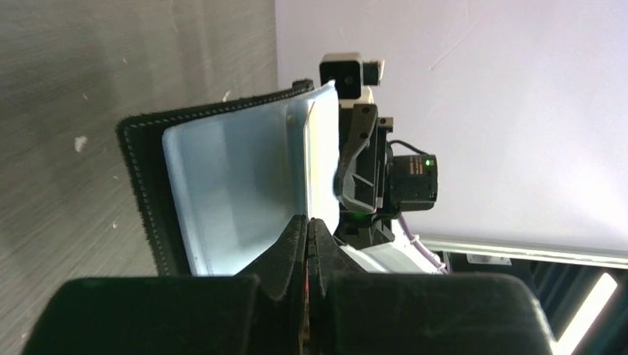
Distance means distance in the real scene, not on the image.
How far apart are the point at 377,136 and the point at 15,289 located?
28.1cm

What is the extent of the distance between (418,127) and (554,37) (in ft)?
0.933

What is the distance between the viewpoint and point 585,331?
2664 millimetres

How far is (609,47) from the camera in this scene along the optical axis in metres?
0.607

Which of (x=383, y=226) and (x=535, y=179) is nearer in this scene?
(x=383, y=226)

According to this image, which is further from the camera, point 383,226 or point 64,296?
point 383,226

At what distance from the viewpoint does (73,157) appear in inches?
7.39

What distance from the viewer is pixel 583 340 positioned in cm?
269.8

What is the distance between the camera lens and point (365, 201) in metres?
0.293

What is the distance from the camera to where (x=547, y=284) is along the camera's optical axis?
109.22 inches

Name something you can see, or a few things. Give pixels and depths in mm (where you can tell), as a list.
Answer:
- card (321, 164)
- holder (223, 180): 141 mm

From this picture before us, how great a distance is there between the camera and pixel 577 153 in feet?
2.340

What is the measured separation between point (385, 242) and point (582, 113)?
544 mm

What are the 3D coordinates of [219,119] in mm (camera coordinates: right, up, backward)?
(-38, 24, -135)

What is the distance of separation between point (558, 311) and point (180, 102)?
11.959 ft

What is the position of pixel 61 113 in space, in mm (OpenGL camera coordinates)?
(-136, 35, -177)

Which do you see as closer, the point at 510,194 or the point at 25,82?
the point at 25,82

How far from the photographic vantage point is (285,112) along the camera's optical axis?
5.81 inches
